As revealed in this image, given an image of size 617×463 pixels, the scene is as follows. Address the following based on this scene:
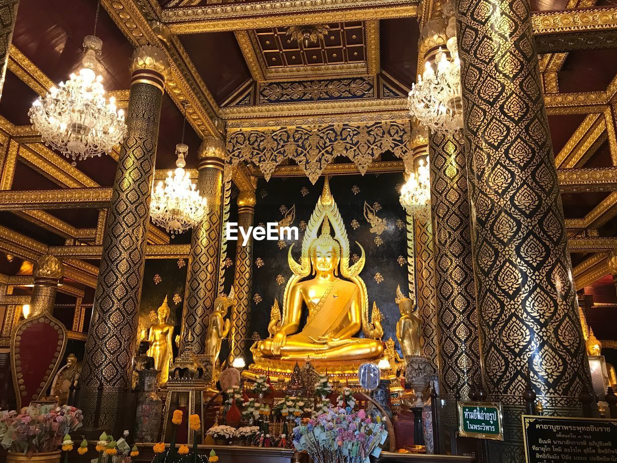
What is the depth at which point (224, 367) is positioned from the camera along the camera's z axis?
846 cm

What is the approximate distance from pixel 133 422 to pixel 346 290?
540 centimetres

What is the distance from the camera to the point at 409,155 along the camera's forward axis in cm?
774

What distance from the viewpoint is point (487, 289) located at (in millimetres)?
2404

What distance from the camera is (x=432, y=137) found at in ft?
18.6

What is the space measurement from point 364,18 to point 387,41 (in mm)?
1876

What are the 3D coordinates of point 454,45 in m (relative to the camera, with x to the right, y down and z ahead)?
(1.30, -1.65, 4.47)

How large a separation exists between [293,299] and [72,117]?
19.0 feet

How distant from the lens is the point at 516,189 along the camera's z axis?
2420 mm

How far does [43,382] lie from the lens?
12.6 ft

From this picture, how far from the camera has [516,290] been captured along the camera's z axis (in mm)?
2284

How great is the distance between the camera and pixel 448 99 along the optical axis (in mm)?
4444

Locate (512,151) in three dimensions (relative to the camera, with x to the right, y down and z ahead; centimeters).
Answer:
(101, -40, 248)

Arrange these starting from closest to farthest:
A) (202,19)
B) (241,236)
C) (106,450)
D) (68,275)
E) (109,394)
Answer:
(106,450) < (109,394) < (202,19) < (241,236) < (68,275)

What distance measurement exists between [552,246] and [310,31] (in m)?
6.18

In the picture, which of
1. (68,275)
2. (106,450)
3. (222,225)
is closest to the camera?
(106,450)

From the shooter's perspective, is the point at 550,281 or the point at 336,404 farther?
the point at 336,404

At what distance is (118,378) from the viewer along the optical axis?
4.79 metres

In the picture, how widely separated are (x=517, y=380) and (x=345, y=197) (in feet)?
27.5

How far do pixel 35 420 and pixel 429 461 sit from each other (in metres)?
2.12

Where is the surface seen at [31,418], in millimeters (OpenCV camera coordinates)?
(-1404, 947, 2531)

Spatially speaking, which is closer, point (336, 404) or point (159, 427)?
point (159, 427)
